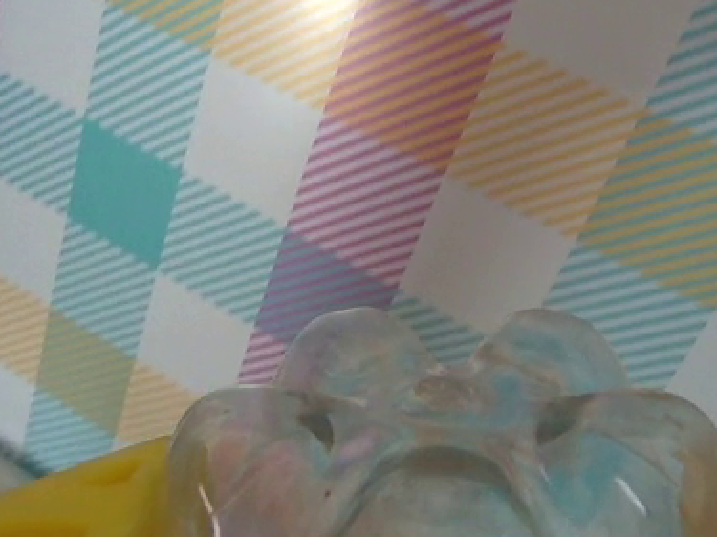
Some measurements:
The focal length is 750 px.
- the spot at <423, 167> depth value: 0.46 metres
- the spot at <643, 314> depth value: 0.43 metres
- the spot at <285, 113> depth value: 0.48 metres
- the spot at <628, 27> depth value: 0.37 metres
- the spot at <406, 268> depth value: 0.49 metres
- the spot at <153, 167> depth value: 0.55 metres
